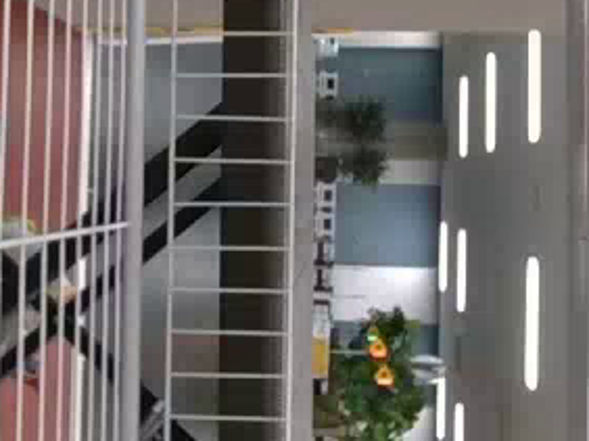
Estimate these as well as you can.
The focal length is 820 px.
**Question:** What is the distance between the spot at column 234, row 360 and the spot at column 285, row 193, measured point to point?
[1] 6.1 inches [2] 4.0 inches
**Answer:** [2]

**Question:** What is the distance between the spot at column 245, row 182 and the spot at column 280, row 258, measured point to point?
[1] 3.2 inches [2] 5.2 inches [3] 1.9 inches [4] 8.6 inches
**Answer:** [3]

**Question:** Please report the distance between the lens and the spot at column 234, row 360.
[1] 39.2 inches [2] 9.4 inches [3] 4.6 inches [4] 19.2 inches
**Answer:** [4]

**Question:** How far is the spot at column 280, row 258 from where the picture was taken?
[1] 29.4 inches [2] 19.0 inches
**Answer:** [2]

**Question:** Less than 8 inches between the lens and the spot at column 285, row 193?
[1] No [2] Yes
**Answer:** [1]

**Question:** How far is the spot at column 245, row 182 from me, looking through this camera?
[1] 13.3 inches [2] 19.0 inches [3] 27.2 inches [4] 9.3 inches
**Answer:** [2]

